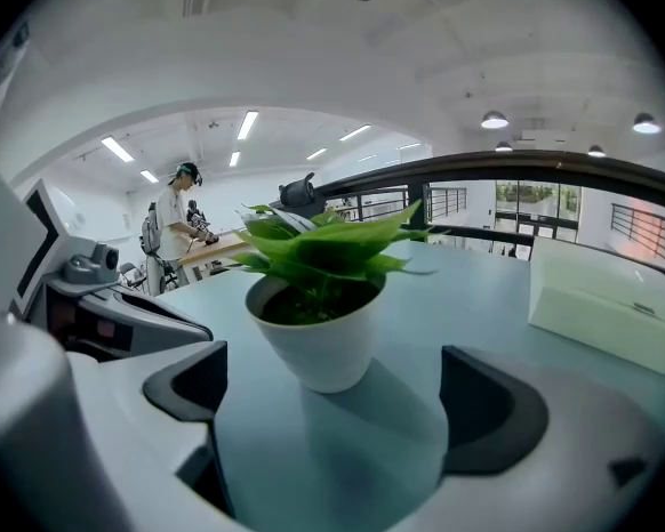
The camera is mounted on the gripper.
depth reading for the spot at 393,332 ... 194 mm
camera range to the spot at 214,315 ... 278 mm
the spot at 216,388 depth from viewpoint ... 79 mm
further back: the spot at 462,144 or the spot at 336,414 ... the spot at 462,144
